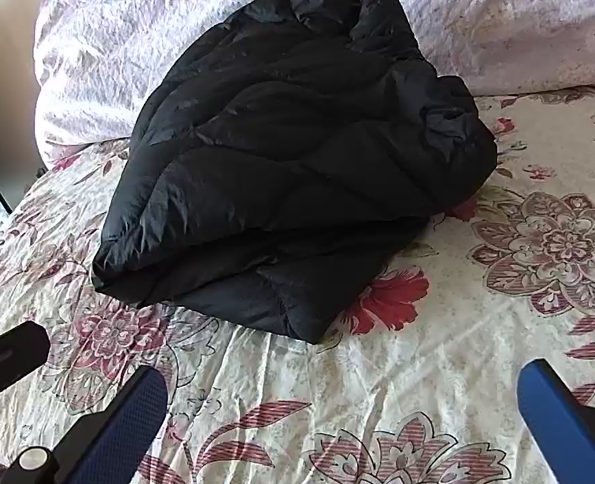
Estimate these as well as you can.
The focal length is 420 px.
**Question:** What's the depth to the surface at column 280, row 395? I need it in meters.
**Answer:** 0.253 m

**Question:** Which is closer: the surface at column 6, row 327, the sheet near column 585, row 349?
**Answer:** the sheet near column 585, row 349

